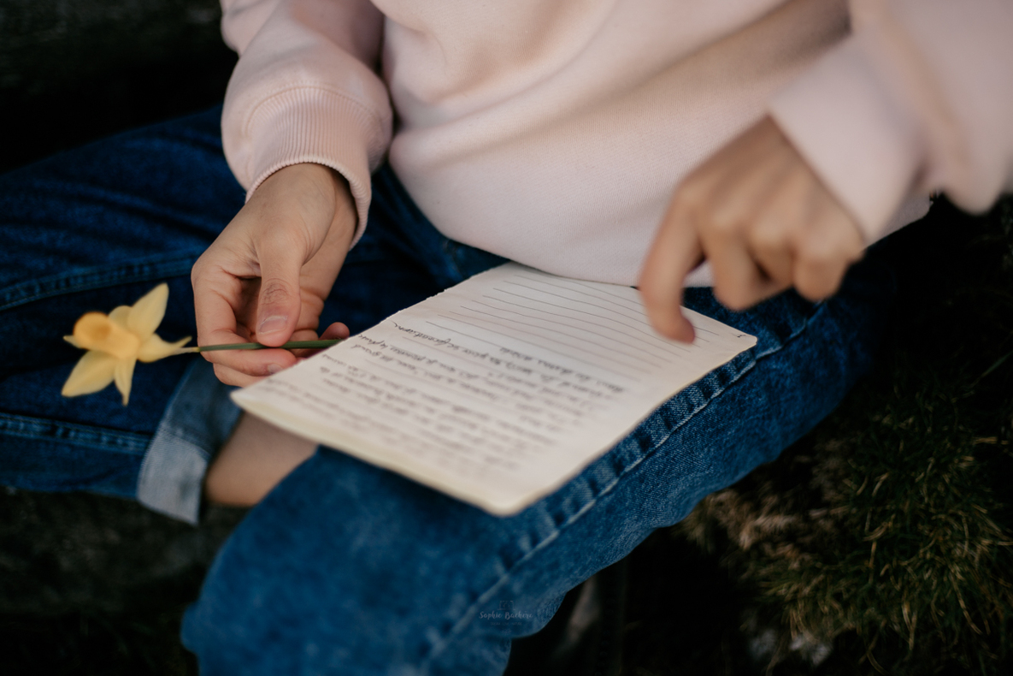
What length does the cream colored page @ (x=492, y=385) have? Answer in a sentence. The maximum extent of the cream colored page @ (x=492, y=385) is roughly 236 millimeters.
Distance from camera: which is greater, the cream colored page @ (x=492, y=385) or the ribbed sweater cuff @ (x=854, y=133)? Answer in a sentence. Ranking the cream colored page @ (x=492, y=385) and the ribbed sweater cuff @ (x=854, y=133) by depth, the farther comes out as the cream colored page.
